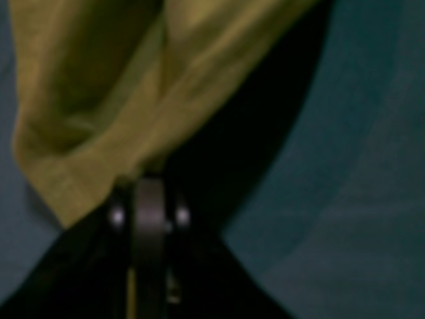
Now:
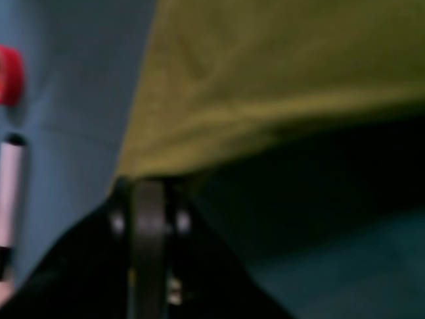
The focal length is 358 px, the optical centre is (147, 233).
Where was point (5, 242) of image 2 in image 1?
out of view
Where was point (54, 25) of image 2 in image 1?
out of view
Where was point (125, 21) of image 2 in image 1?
out of view
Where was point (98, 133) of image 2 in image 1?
out of view
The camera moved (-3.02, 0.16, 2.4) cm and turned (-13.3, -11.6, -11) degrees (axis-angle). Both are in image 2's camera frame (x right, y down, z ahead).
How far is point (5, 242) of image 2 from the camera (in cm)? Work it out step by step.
Match in image 1: out of view, so can't triangulate
Depth ≈ 32.2 cm
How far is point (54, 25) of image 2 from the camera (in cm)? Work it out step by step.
Match in image 1: out of view, so can't triangulate
Depth ≈ 24.1 cm
